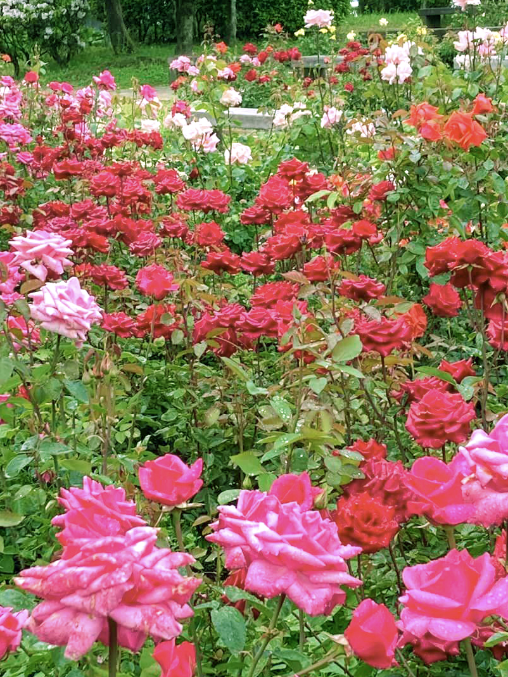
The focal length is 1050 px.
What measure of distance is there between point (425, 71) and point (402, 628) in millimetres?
4061

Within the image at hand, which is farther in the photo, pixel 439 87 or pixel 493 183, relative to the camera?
pixel 439 87

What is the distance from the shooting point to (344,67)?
590 cm

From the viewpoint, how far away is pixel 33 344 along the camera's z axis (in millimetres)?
2385

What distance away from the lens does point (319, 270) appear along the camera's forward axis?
2.43 meters

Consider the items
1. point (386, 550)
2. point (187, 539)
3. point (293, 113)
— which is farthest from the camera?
point (293, 113)

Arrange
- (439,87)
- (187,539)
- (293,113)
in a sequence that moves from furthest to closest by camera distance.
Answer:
(293,113) > (439,87) > (187,539)

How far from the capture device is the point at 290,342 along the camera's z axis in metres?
2.14

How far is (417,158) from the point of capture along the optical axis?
11.3ft

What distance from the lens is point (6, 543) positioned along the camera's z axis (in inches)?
97.9

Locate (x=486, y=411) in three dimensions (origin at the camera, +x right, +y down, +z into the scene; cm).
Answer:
(52, 16, 235)

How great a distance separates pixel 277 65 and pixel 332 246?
23.4 feet

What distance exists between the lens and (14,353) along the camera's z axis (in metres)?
2.26

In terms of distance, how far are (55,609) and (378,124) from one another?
324 centimetres

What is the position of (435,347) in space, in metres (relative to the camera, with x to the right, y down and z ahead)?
(0.54, 0.03, 3.11)

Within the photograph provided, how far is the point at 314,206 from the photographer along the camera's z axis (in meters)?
3.84

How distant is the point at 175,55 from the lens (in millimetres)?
19043

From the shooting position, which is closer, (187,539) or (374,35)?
(187,539)

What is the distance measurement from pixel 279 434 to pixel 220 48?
6188 millimetres

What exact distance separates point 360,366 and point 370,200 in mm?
966

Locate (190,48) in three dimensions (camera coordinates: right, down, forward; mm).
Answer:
(-1193, -5404, 19653)

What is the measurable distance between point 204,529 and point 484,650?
1050 millimetres

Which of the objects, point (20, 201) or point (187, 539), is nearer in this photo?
point (187, 539)
